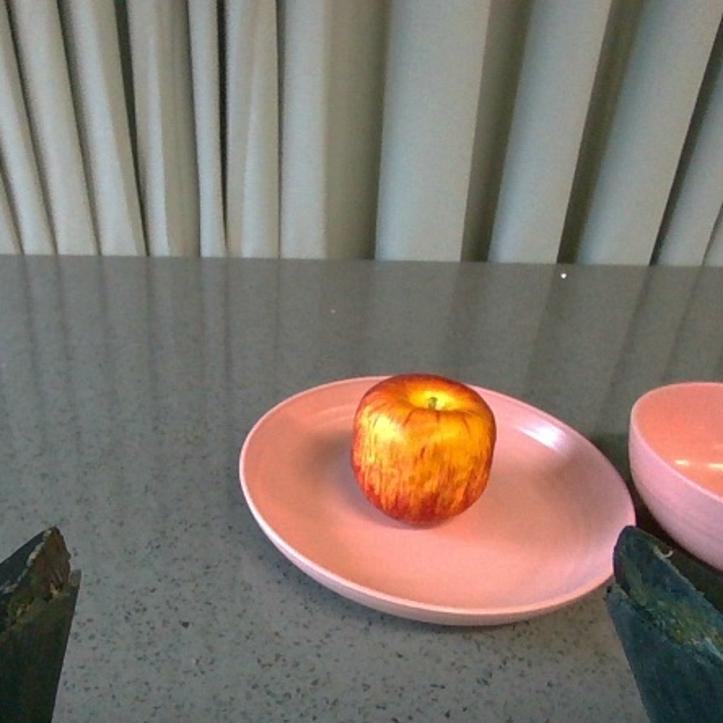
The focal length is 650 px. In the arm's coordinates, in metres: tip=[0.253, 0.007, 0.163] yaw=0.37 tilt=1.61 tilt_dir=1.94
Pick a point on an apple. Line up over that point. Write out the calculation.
Apple: at (424, 448)
Where the gripper would land: below the image
Gap right in the image ≈ 0.064 m
Gap up in the image ≈ 0.169 m
Image right, in the arm's axes = (cos(yaw), sin(yaw)) = (cos(0.37), sin(0.37)) = (0.932, 0.362)
Image up, in the arm's axes = (-sin(yaw), cos(yaw)) = (-0.362, 0.932)
Move = gap right · image right + gap up · image up = 0.064 · (0.932, 0.362) + 0.169 · (-0.362, 0.932) = (-0.002, 0.181) m
New position = tip + move = (0.253, 0.007) + (-0.002, 0.181) = (0.251, 0.188) m
Distance to move = √((-0.002)² + 0.181²) = 0.181 m
Lined up to begin with (within 0.02 m)? 0.181 ≥ 0.02, so no
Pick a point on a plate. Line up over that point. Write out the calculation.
Plate: at (305, 505)
Where the gripper would land: below the image
Gap right in the image ≈ 0.015 m
Gap up in the image ≈ 0.193 m
Image right, in the arm's axes = (cos(yaw), sin(yaw)) = (cos(0.37), sin(0.37)) = (0.932, 0.362)
Image up, in the arm's axes = (-sin(yaw), cos(yaw)) = (-0.362, 0.932)
Move = gap right · image right + gap up · image up = 0.015 · (0.932, 0.362) + 0.193 · (-0.362, 0.932) = (-0.056, 0.185) m
New position = tip + move = (0.253, 0.007) + (-0.056, 0.185) = (0.197, 0.192) m
Distance to move = √((-0.056)² + 0.185²) = 0.193 m
Lined up to begin with (within 0.02 m)? 0.193 ≥ 0.02, so no
